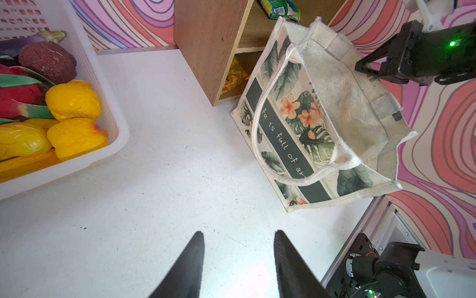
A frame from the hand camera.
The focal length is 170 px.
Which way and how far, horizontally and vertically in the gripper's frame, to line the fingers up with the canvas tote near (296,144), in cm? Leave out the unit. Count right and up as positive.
[10.9, -4.7]
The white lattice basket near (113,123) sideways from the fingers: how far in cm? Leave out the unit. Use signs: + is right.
-20.3
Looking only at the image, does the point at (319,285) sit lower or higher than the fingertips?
lower
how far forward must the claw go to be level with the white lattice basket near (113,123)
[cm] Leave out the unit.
20.1
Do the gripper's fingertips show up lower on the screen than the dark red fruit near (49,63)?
yes
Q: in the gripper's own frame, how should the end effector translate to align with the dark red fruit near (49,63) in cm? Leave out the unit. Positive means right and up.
[-34.2, 7.8]
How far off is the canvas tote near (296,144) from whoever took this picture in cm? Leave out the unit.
30.8
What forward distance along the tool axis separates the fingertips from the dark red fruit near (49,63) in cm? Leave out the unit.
27.6
